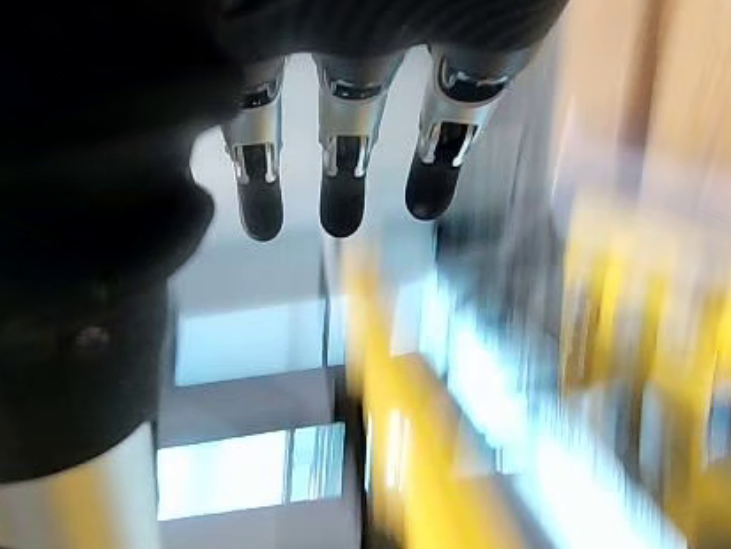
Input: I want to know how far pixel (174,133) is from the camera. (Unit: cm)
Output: 5.5 cm
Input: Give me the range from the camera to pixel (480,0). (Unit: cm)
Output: 7.0 cm
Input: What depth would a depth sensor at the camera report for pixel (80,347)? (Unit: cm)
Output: 6.9 cm
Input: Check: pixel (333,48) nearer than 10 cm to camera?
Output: Yes
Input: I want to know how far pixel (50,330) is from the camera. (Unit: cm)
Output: 6.5 cm
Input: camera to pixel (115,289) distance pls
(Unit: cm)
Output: 6.5 cm
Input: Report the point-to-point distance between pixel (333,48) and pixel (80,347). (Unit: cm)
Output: 5.2 cm
